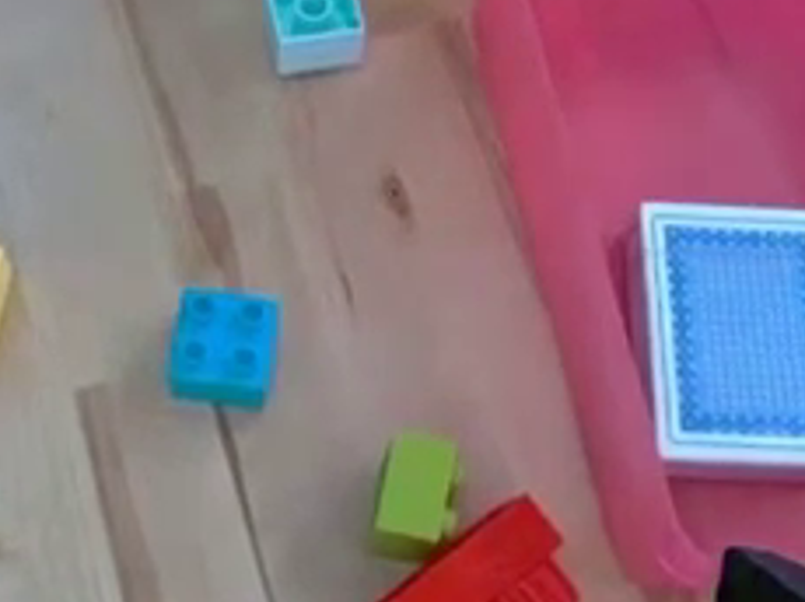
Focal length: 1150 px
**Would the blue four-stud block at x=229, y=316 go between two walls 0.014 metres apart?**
No

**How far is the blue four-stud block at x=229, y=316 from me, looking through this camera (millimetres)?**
Roughly 369 millimetres from the viewpoint.

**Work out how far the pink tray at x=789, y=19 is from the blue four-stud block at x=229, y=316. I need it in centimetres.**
It's about 25.5 centimetres.

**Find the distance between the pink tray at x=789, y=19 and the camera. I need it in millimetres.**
437 millimetres.

